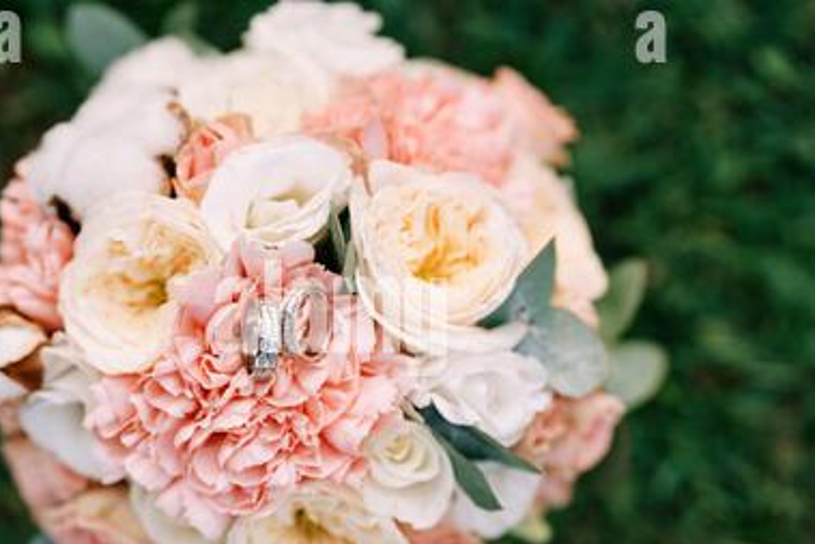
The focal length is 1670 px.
If you measured straight from the green leaf near x=472, y=441 to the pair of wedding rings near x=287, y=330 with a ruler, what would you get? [m] Leave out the unit.
Answer: 0.075
If you measured straight from the peach rose near x=108, y=542 to the pink carnation near x=241, y=413 with a ruler, what would you get? [m] Leave out the unit.
Answer: 0.094
If you measured straight from the point at x=396, y=358 to the white rose near x=435, y=256 with a ruler, what would you get? [m] Leave out the unit.
Answer: 0.034
